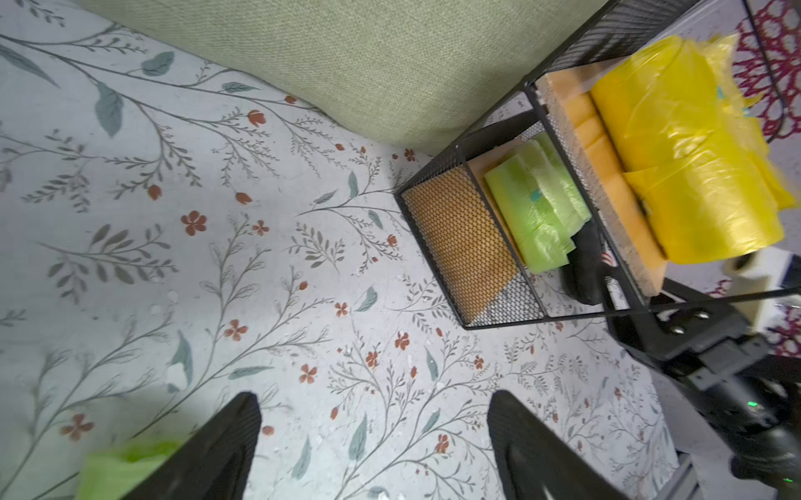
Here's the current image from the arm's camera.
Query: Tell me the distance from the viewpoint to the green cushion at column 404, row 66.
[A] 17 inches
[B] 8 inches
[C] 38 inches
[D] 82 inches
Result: [B] 8 inches
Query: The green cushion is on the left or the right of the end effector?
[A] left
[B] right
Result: [B] right
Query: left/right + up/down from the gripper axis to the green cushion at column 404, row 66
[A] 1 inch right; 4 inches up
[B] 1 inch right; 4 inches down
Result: [A] 1 inch right; 4 inches up
